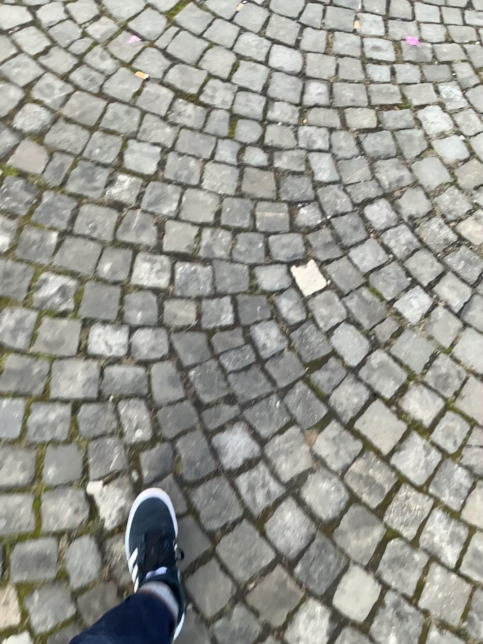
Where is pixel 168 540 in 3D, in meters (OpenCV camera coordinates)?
(-0.14, 0.44, 1.04)

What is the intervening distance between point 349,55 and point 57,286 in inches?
44.2

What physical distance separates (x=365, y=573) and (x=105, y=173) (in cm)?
114

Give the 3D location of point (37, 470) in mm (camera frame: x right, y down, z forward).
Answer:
(-429, 327, 1129)

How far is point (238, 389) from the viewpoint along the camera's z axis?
125 centimetres

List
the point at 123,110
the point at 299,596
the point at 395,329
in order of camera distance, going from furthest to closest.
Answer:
the point at 123,110 → the point at 395,329 → the point at 299,596

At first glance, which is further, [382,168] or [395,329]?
[382,168]

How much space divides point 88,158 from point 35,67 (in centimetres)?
32

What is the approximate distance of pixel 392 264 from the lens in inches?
56.1

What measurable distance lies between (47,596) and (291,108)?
1.37m

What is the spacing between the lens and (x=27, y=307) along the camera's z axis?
4.05ft

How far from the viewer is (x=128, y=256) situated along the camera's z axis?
1312mm

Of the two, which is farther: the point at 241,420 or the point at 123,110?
the point at 123,110

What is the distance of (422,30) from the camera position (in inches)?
67.1

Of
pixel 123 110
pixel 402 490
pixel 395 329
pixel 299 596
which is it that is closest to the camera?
pixel 299 596

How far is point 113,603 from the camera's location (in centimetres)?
107

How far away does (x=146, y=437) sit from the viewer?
3.92ft

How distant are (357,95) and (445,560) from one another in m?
1.28

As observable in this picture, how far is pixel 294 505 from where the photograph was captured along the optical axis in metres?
1.18

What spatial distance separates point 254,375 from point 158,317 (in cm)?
27

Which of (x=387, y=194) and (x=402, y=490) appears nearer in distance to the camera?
(x=402, y=490)

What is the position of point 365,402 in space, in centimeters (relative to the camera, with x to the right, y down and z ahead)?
(30, 21, 128)

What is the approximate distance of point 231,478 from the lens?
1182mm
